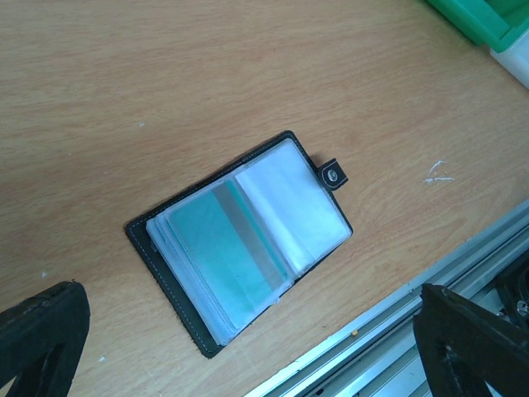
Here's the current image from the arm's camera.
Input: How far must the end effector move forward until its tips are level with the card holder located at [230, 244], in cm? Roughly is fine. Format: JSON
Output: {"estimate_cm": 13}
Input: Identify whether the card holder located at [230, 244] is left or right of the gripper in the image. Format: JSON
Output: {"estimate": "left"}
